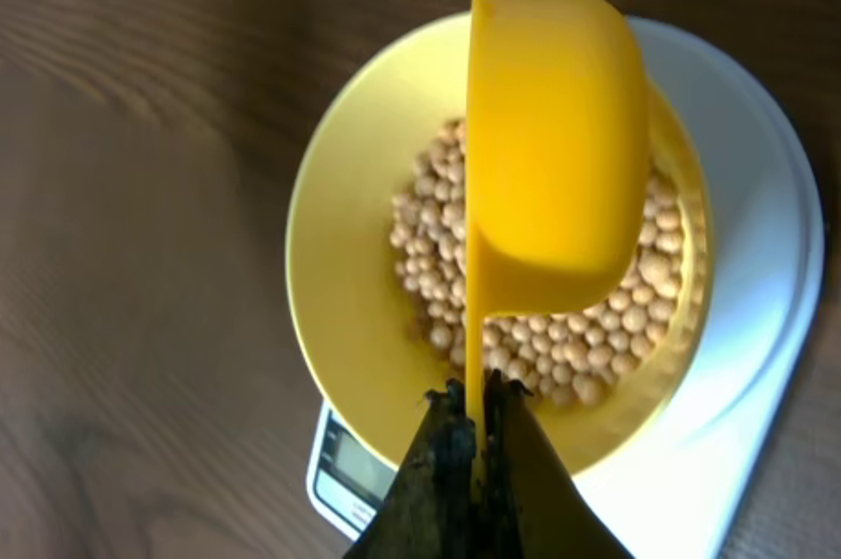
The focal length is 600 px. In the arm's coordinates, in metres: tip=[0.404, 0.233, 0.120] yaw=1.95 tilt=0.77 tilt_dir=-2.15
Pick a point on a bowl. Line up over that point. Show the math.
Bowl: pixel (375, 366)
Going straight down, the gripper lands at: (597, 400)
Gap right in the picture ≈ -0.063 m
Gap up in the picture ≈ 0.008 m
Picture right, in the arm's axes = (cos(yaw), sin(yaw)) = (cos(1.95), sin(1.95)) = (-0.370, 0.929)
Picture up, in the arm's axes = (-sin(yaw), cos(yaw)) = (-0.929, -0.370)
Move = gap right · picture right + gap up · picture up = -0.063 · (-0.370, 0.929) + 0.008 · (-0.929, -0.370) = (0.016, -0.061) m
Goal = tip + move = (0.404, 0.233) + (0.016, -0.061) = (0.420, 0.172) m
Distance to move = √(0.016² + (-0.061)²) = 0.063 m
Lined up already (within 0.02 m)? 0.063 ≥ 0.02, so no
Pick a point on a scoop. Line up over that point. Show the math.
Scoop: pixel (558, 90)
Going straight down, the gripper lands at: (597, 400)
Gap right in the picture ≈ 0.019 m, after correcting for the viewing angle (in raw pixels, the point is left of the landing spot)
Gap up in the picture ≈ 0.056 m
Picture right, in the arm's axes = (cos(yaw), sin(yaw)) = (cos(1.95), sin(1.95)) = (-0.370, 0.929)
Picture up, in the arm's axes = (-sin(yaw), cos(yaw)) = (-0.929, -0.370)
Move = gap right · picture right + gap up · picture up = 0.019 · (-0.370, 0.929) + 0.056 · (-0.929, -0.370) = (-0.059, -0.003) m
Goal = tip + move = (0.404, 0.233) + (-0.059, -0.003) = (0.345, 0.230) m
Distance to move = √((-0.059)² + (-0.003)²) = 0.059 m
Lined up already (within 0.02 m)? 0.059 ≥ 0.02, so no
